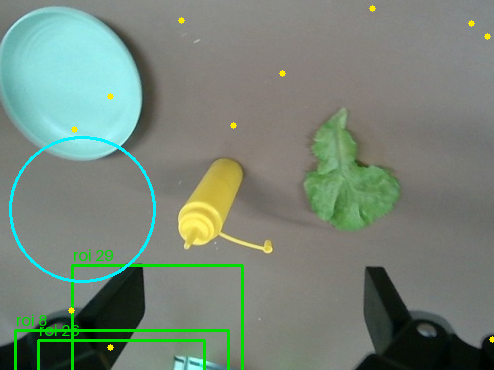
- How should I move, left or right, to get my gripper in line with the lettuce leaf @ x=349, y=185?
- right
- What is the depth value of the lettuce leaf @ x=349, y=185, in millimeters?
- 501 mm
